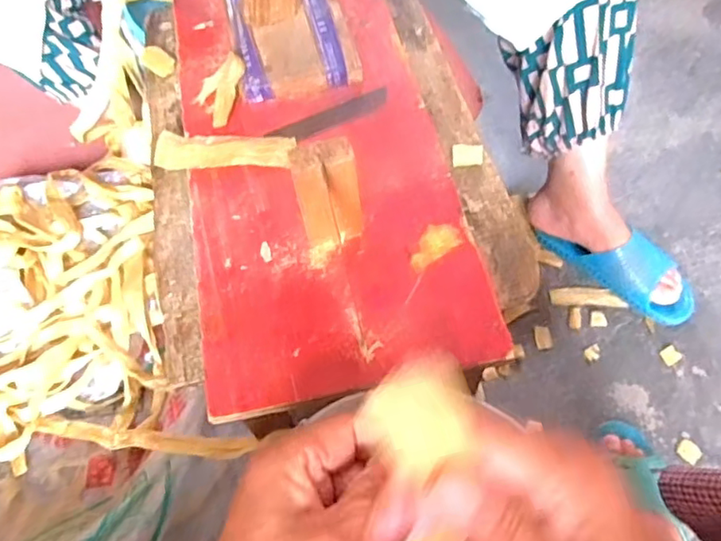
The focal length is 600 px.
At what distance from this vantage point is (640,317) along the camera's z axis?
80.8cm

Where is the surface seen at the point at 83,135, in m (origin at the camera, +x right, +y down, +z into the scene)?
(-0.370, -0.180, 0.783)

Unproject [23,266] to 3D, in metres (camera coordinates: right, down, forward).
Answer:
(-0.478, -0.006, 0.837)

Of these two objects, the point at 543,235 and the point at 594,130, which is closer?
the point at 594,130

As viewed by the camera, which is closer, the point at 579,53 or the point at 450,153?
the point at 450,153

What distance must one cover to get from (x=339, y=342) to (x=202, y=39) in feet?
0.928

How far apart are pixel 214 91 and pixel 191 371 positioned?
20.4cm

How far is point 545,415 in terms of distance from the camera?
746 mm

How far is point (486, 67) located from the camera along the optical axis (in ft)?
3.402

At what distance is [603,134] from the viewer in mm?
743

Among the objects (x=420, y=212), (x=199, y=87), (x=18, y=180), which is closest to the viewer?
(x=420, y=212)

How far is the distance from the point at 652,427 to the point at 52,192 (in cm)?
86.4

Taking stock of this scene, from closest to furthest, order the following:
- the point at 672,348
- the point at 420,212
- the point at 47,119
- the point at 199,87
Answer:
the point at 420,212 → the point at 199,87 → the point at 672,348 → the point at 47,119

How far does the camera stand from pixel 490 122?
1.003 meters

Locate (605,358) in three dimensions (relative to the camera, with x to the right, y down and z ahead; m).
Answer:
(0.318, 0.113, 0.789)

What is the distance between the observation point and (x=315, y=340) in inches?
13.25

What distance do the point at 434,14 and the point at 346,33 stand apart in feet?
2.672

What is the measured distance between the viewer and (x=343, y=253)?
0.362 metres

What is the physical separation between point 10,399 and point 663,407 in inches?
32.11

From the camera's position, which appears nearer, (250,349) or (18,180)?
(250,349)

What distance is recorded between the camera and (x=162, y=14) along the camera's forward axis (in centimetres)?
50.6

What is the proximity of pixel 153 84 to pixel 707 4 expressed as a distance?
1.090 metres

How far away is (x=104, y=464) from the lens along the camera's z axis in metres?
0.743
